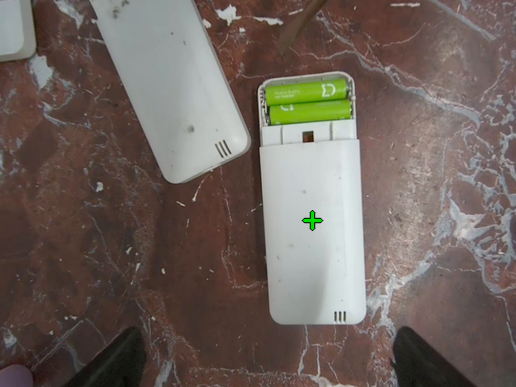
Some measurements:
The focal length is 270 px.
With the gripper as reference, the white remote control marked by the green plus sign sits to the right.
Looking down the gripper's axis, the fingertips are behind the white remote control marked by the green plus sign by 6 cm.
